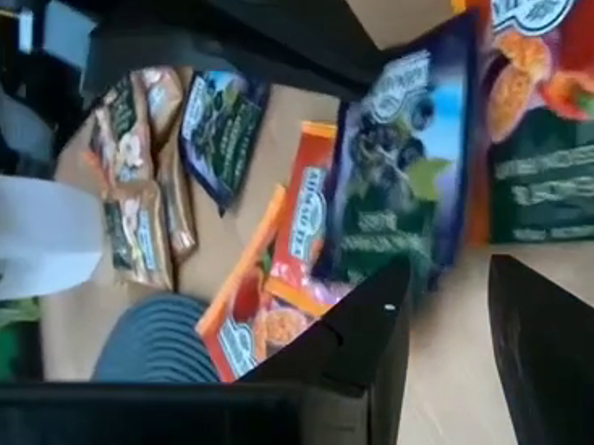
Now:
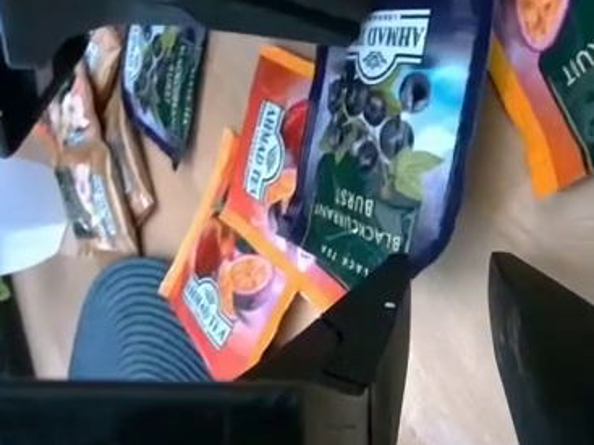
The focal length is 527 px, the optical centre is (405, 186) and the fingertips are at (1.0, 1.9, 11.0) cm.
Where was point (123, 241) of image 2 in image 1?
[160, 277]
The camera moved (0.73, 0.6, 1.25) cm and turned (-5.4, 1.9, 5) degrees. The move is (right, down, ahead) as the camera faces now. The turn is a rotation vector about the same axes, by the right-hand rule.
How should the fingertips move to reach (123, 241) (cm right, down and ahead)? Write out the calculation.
Same point in image 1: (160, 277)
Lens distortion: small
Without the rotation = (160, 277) rotated by (5.4, -1.9, -5) degrees = (149, 249)
Disparity in x = 149 - 123 = 26 px
Pixels from centre = 149 - 405 = -256 px
Depth = (focal length × move right - pixels from centre × move ahead) / disparity = (527 × 0.73 - (-256) × 1.25) / 26 = (384.71 - (-320)) / 26 = 704.71 / 26 = 27.1 cm
Right of the camera = (x - centre x) × depth / focal length = (123 - 405) × 27.1 / 527 = -14.5 cm
Down from the camera = (y - centre y) × depth / focal length = (241 - 186) × 27.1 / 527 = 2.8 cm
From the fingertips = (right, down, depth) - fingertips = (-14.5, 2.8, 27.1) - (1.0, 1.9, 11.0) = (-15.5, 0.9, 16.1) cm
Would closing now pinch that exact spot? no
